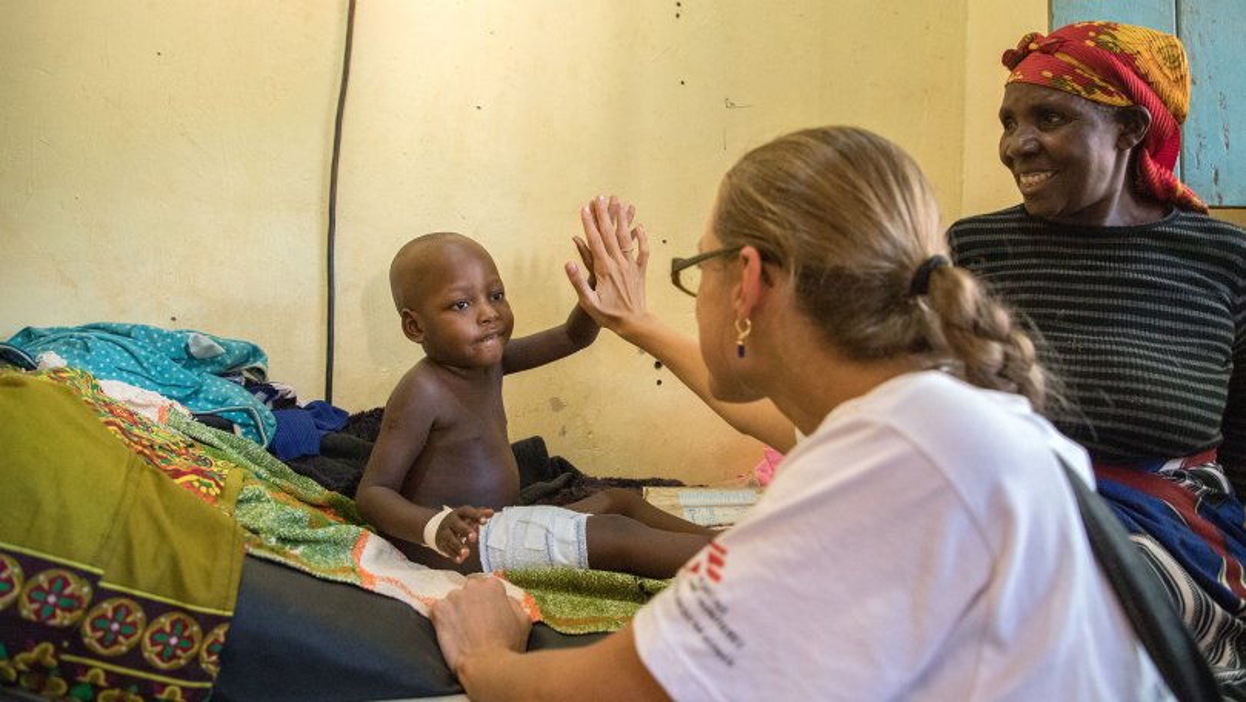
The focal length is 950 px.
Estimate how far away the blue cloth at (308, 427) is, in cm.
221.9
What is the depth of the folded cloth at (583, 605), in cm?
167.9
